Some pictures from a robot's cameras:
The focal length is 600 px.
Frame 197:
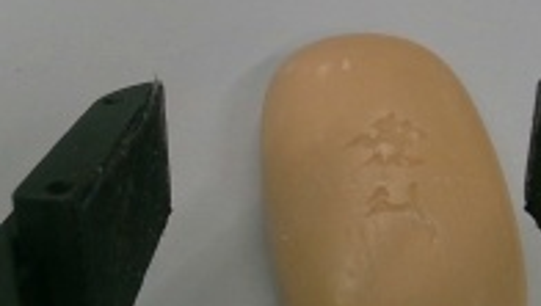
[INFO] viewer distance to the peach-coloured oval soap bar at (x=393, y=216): 12.9cm
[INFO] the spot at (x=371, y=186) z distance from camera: 13.2cm
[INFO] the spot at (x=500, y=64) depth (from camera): 17.7cm
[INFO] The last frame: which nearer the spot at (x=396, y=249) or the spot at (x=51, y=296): the spot at (x=51, y=296)
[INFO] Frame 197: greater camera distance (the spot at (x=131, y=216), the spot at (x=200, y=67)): the spot at (x=200, y=67)
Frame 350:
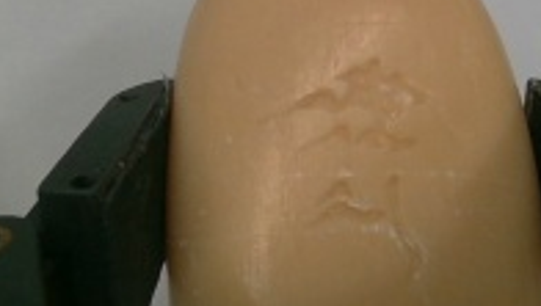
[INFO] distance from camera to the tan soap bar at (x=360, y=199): 7.6cm
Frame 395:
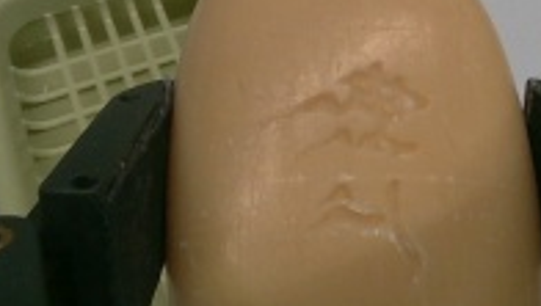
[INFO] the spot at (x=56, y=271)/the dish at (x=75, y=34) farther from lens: the dish at (x=75, y=34)
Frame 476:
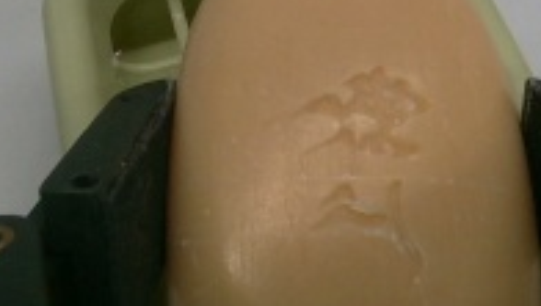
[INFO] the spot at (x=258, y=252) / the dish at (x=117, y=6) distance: 7.1cm
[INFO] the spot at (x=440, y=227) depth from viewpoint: 7.6cm
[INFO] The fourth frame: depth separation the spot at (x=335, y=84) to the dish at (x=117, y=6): 4.2cm
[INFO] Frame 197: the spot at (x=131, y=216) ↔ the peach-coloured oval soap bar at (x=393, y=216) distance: 6.5cm
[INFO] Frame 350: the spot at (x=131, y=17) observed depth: 18.6cm
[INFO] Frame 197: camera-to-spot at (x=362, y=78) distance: 14.5cm
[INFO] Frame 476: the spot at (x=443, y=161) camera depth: 7.8cm
